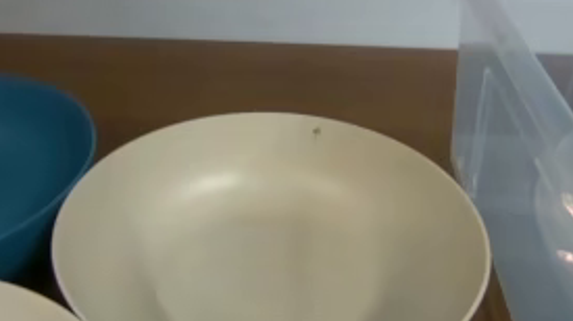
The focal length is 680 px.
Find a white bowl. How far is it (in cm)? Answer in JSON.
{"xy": [271, 259], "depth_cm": 36.3}
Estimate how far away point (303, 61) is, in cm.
59.1
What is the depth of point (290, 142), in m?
0.405
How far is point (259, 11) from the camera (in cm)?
61.3
